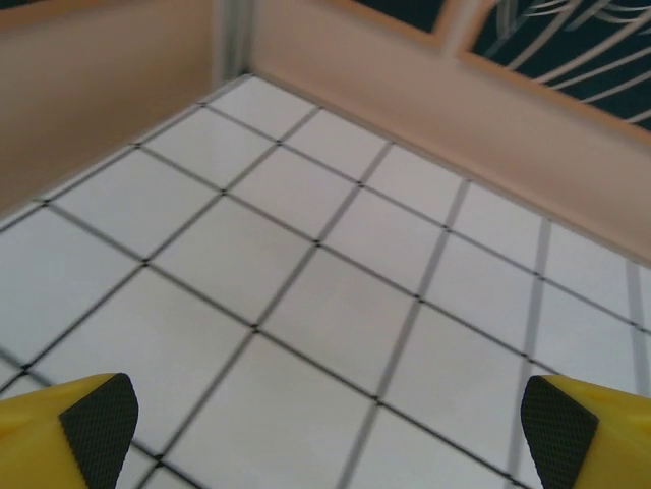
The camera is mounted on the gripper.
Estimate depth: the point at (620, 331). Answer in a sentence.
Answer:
The distance between the lens and the point at (620, 331) is 0.370 m.
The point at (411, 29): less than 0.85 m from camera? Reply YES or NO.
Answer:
YES.
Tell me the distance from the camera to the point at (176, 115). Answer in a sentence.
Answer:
Measured from the camera, the point at (176, 115) is 0.430 m away.
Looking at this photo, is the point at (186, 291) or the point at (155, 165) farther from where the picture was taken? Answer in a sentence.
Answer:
Of the point at (186, 291) and the point at (155, 165), the one with the larger depth is the point at (155, 165).
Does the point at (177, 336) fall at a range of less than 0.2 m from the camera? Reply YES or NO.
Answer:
NO.
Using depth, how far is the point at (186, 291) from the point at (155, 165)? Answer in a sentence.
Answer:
Between the point at (186, 291) and the point at (155, 165), the distance is 0.145 m.
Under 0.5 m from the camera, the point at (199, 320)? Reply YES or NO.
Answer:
YES.
